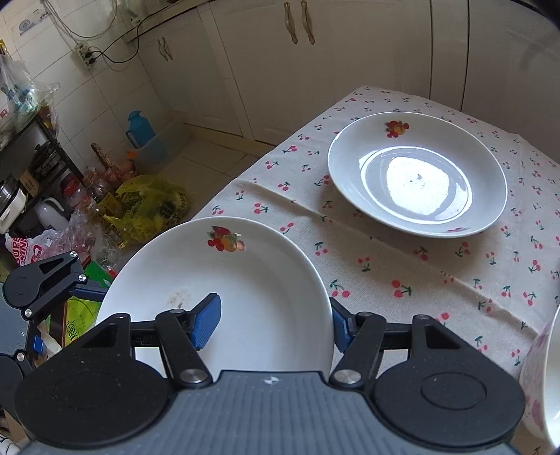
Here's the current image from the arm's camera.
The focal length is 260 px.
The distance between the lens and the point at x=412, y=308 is 16.3 centimetres.
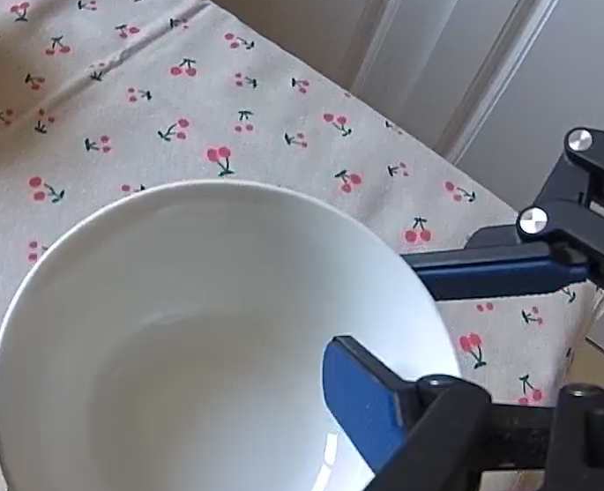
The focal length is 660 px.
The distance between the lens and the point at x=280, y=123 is 34.8 centimetres.
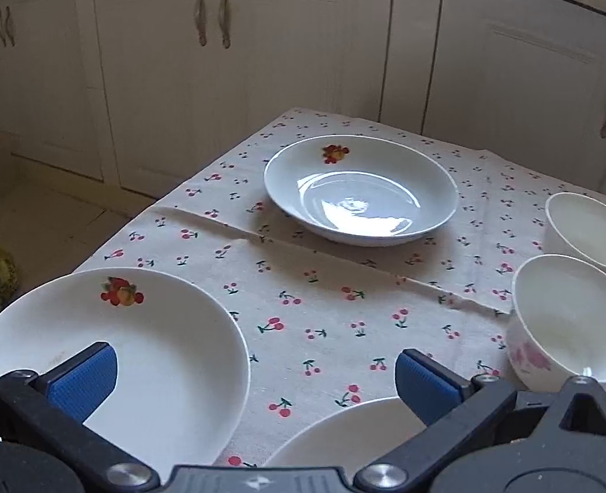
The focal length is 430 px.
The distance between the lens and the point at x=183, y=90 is 95.1 centimetres.
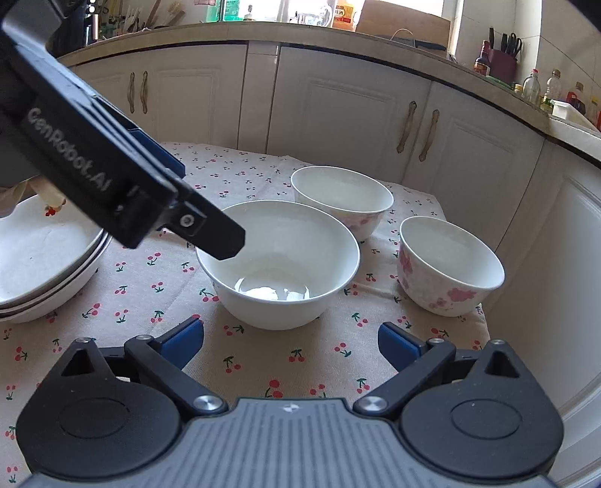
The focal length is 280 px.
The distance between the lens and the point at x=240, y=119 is 68.8 centimetres.
